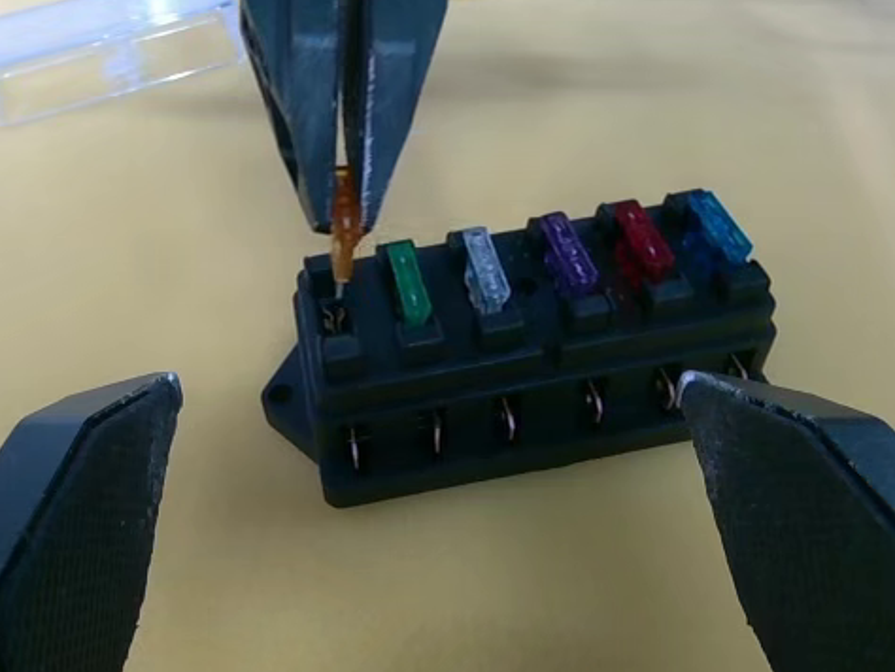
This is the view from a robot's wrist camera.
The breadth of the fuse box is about 50 millimetres.
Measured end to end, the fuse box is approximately 107 millimetres.
